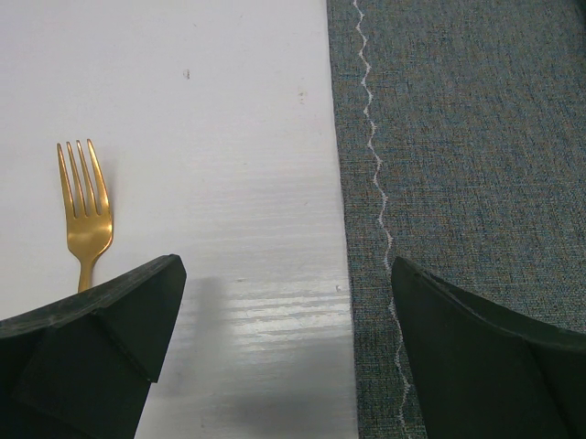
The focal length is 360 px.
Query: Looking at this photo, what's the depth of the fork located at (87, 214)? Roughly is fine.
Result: The fork located at (87, 214) sits about 19 centimetres away.
